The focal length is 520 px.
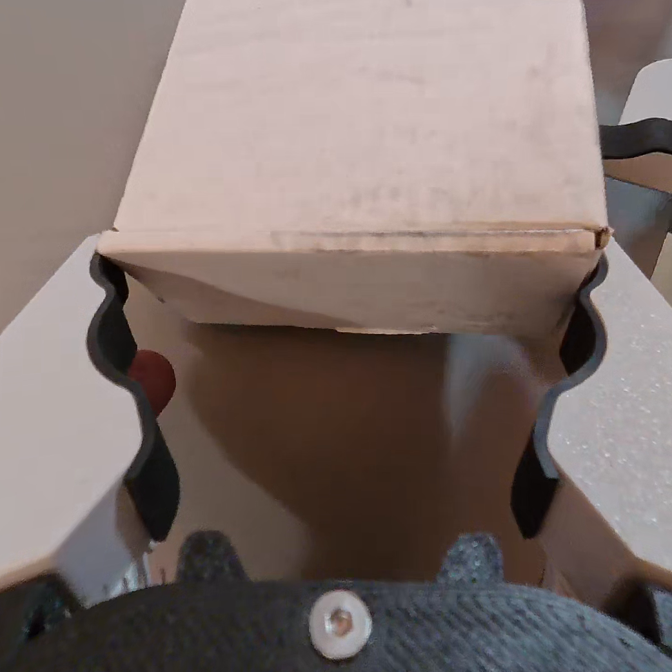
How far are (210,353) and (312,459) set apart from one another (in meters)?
0.048

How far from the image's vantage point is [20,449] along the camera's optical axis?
7.5cm

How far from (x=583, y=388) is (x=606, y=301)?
26mm

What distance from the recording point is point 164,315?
0.569ft

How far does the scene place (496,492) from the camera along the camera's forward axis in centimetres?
18.2

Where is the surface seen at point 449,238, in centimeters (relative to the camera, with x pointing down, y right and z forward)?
(-2.0, 2.2, 9.8)

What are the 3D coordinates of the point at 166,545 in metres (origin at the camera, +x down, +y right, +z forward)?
(0.058, -0.049, 0.162)

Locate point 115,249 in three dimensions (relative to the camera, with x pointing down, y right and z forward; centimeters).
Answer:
(-2.0, -4.7, 11.1)

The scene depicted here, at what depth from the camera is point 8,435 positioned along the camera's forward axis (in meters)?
0.077

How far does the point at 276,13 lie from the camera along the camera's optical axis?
119 millimetres

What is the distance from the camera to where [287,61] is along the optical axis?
115 mm

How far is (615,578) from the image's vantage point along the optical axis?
2.54 inches

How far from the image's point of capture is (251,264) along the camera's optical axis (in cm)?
11.0

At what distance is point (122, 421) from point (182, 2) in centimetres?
19.1

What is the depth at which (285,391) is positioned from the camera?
17.6 centimetres
